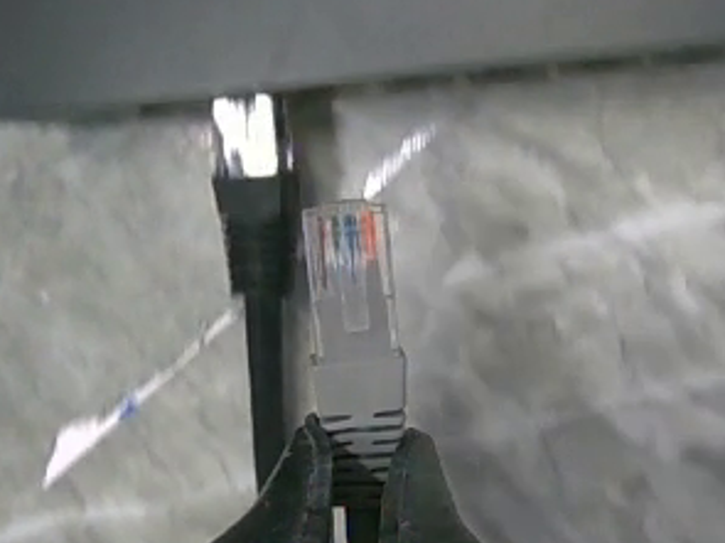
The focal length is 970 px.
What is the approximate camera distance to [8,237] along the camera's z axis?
196 millimetres

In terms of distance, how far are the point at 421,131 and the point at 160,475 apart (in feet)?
0.280

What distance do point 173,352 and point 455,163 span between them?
0.217 ft

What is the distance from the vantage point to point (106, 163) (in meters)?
0.189

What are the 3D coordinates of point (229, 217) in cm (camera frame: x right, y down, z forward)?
(-2.3, -0.9, 16.8)

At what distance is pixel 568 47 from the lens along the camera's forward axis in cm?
14.1

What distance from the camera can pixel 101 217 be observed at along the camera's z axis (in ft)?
0.624

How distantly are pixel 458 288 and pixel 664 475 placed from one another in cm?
4.9

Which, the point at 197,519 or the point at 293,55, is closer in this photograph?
the point at 293,55

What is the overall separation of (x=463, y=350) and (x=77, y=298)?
0.077 meters

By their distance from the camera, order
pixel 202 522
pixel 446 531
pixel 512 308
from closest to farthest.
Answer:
pixel 446 531
pixel 512 308
pixel 202 522

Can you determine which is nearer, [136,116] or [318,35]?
[318,35]

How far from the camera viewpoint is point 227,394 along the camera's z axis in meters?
0.187

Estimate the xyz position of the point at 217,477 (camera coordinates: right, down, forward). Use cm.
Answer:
(-2.9, 4.1, 19.0)

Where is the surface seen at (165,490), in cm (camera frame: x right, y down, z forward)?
(-3.9, 4.4, 19.3)

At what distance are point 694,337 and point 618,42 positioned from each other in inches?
2.14

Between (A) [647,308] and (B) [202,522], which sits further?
(B) [202,522]

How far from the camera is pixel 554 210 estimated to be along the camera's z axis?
168 mm

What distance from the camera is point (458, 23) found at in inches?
5.69

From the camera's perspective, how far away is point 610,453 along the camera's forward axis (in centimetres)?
16.9

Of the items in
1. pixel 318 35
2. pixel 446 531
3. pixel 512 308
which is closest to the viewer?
pixel 446 531

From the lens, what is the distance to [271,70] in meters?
0.153
